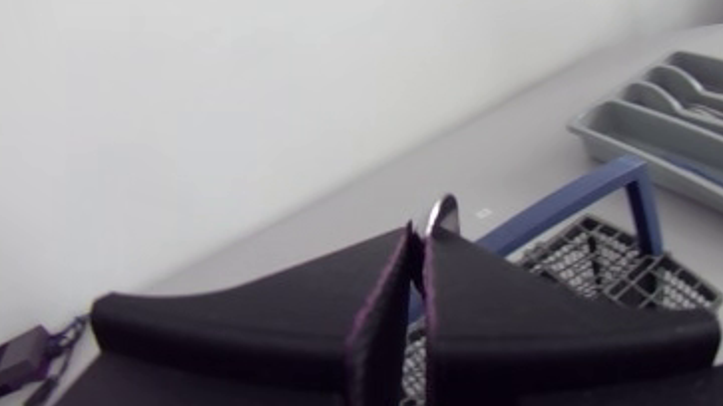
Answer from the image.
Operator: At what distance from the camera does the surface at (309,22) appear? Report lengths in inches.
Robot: 27.7 inches.
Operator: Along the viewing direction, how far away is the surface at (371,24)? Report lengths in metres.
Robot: 0.728 metres.
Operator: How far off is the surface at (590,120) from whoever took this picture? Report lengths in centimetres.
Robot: 57.2 centimetres.
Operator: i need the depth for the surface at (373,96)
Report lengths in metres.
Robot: 0.786 metres.
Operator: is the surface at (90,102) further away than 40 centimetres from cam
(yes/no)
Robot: Yes.
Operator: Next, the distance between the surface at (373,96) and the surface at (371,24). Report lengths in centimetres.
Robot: 12.8 centimetres.
